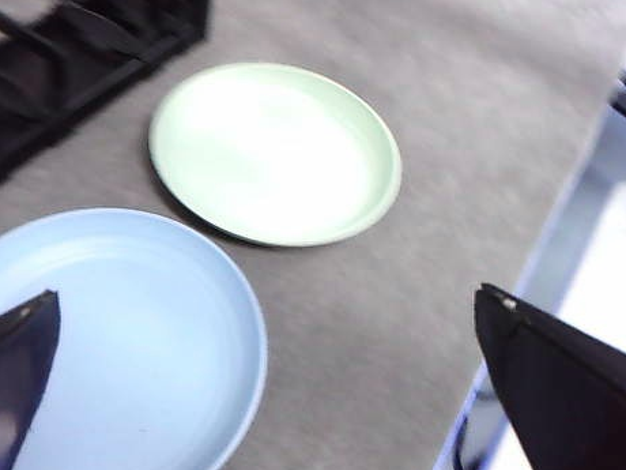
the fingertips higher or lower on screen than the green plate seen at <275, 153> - lower
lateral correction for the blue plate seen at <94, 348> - left
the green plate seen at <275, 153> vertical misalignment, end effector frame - down 3 in
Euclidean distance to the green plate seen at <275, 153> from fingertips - 15 in
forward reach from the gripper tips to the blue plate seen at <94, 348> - 8 in
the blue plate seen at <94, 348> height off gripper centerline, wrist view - down 6 in
